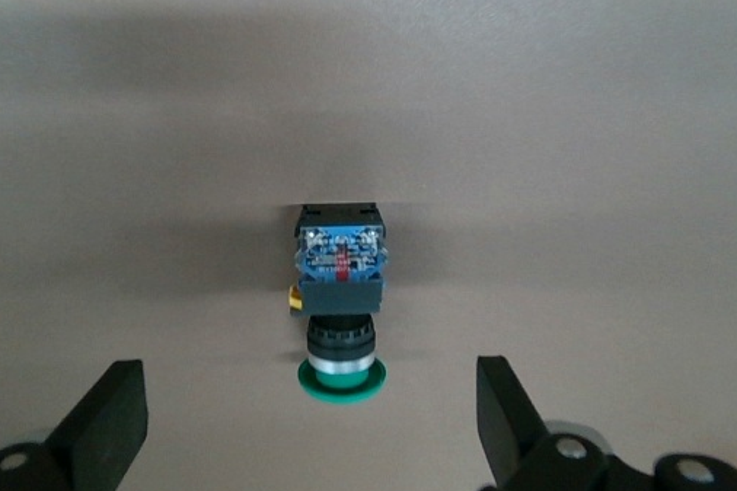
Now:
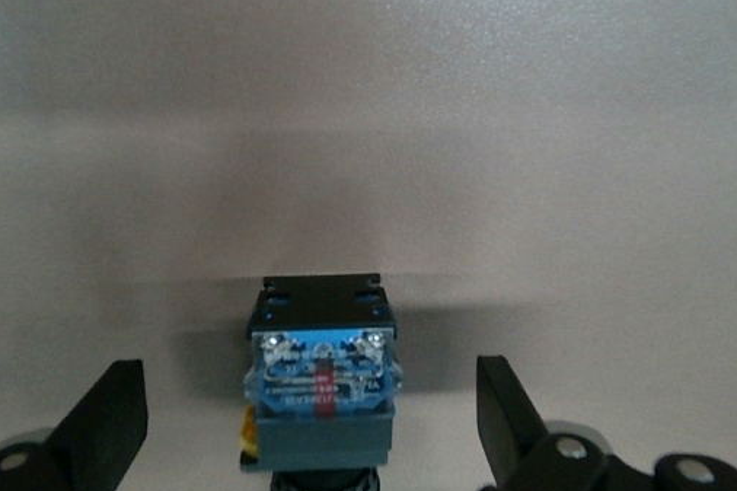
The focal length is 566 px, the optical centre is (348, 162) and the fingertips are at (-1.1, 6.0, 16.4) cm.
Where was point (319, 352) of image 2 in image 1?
[339, 239]
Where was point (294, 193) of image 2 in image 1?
[321, 149]
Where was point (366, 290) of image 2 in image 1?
[367, 210]
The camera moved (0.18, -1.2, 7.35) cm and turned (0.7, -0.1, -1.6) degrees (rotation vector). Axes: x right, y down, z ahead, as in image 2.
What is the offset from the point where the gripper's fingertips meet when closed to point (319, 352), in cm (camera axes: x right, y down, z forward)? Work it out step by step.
Same point in image 1: (339, 239)
Lens distortion: small
With the camera's turn undone = (339, 239) rotated by (-0.7, 0.1, 1.6) degrees = (338, 246)
Disparity in y = 246 − 352 = -106 px
Pixels from centre = 246 − 162 = 84 px
Depth = (focal length × move down − pixels from centre × move ahead) ÷ disparity = (566 × (-1.2) − 84 × 7.35) ÷ (-106) = (-679.2 − 617.4) ÷ (-106) = -1296.6 ÷ (-106) = 12.2 cm
Right of the camera = (x − centre x) × depth ÷ focal length = (319 − 348) × 12.2 ÷ 566 = -0.6 cm
Down from the camera = (y − centre y) × depth ÷ focal length = (352 − 162) × 12.2 ÷ 566 = 4.1 cm
From the fingertips = (right, down, depth) − fingertips = (-0.6, 4.1, 12.2) − (-1.1, 6.0, 16.4) = (0.5, -1.9, -4.2) cm
Would the fingertips close on that exact spot? no
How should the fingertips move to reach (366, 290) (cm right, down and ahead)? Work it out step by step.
Same point in image 1: (367, 210)
Lens distortion: small
With the camera's turn undone = (367, 210) rotated by (-0.7, 0.1, 1.6) degrees = (367, 218)
Disparity in y = 218 − 290 = -72 px
Pixels from centre = 218 − 162 = 56 px
Depth = (focal length × move down − pixels from centre × move ahead) ÷ disparity = (566 × (-1.2) − 56 × 7.35) ÷ (-72) = (-679.2 − 411.6) ÷ (-72) = -1090.8 ÷ (-72) = 15.1 cm
Right of the camera = (x − centre x) × depth ÷ focal length = (366 − 348) × 15.1 ÷ 566 = 0.5 cm
Down from the camera = (y − centre y) × depth ÷ focal length = (290 − 162) × 15.1 ÷ 566 = 3.4 cm
From the fingertips = (right, down, depth) − fingertips = (0.5, 3.4, 15.1) − (-1.1, 6.0, 16.4) = (1.6, -2.6, -1.3) cm
Would the fingertips close on that exact spot? no
